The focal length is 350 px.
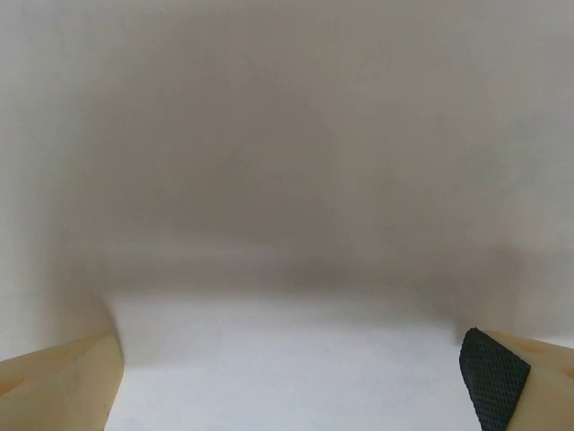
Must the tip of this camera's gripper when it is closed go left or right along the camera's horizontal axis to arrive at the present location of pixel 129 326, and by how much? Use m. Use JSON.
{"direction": "left", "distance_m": 0.044}

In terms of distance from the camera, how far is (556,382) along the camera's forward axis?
0.064 metres

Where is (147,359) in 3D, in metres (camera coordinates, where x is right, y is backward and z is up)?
(-0.040, -0.097, -0.040)

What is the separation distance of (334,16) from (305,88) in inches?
0.64

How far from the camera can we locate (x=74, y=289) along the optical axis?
0.297 feet

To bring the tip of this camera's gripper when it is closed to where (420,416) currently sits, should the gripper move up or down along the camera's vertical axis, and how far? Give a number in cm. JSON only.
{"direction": "down", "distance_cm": 2.6}

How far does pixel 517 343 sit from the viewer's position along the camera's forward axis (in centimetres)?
8.1

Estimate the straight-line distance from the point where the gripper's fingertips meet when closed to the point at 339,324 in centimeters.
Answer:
1.4

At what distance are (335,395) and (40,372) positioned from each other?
0.075m

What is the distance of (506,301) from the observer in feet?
0.318

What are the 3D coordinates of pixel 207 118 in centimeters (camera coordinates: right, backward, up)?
(-1.9, -8.1, 2.2)

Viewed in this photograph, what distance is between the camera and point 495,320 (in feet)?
0.323

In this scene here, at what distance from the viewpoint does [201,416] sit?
0.103 m

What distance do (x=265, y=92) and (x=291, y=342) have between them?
0.066 meters

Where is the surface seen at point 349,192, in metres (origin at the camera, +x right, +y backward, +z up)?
(0.015, -0.087, 0.006)

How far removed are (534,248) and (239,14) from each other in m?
0.094

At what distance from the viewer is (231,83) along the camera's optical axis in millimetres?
79

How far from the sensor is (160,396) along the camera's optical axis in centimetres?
10.0

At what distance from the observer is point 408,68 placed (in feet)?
0.262

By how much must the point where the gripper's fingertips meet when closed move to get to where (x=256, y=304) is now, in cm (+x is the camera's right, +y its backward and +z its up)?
(-1.0, -0.1, 1.2)

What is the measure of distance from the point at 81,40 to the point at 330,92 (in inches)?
2.20
